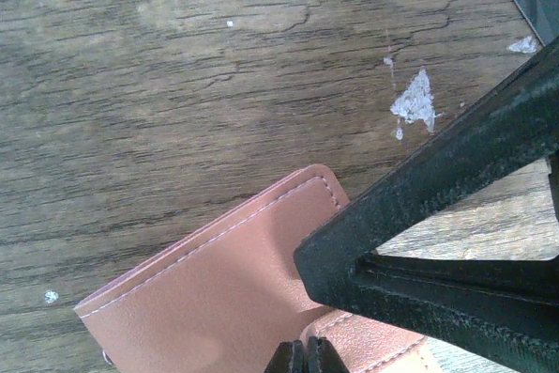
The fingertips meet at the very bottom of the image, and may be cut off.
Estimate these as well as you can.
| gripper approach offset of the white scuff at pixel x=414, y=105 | 2.0 in |
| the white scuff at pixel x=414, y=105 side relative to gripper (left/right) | right |
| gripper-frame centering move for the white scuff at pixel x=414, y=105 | right: 1.3 in and up: 2.3 in |
